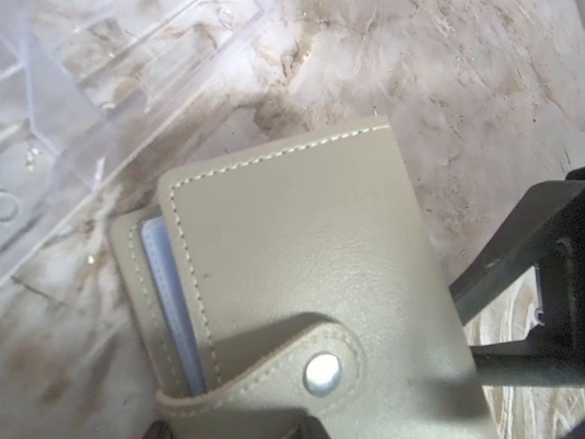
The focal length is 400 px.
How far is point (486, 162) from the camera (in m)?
0.221
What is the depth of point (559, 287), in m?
0.130
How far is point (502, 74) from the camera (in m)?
0.264
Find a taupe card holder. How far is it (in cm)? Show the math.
Pixel: (306, 262)
Edges: (161, 411), (457, 318)
Size in pixels = sqrt((457 - 161)**2 + (411 - 318)**2) = 310 px
Actual size ~ 7.6 cm
Depth = focal length * actual size / size in pixels = 400 * 7.6 / 310 = 9.8 cm
